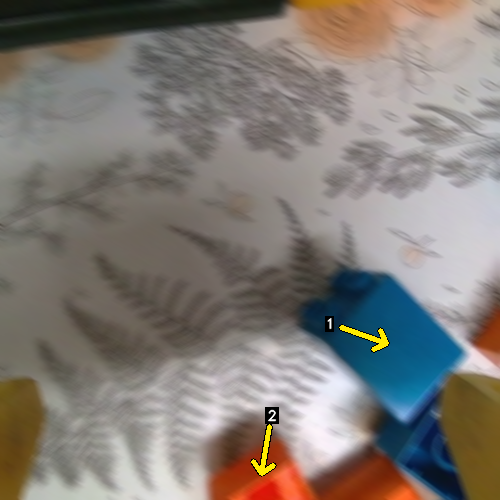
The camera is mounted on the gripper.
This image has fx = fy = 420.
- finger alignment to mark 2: 0.8 cm right, 5.9 cm down.
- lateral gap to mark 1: 4.7 cm right.
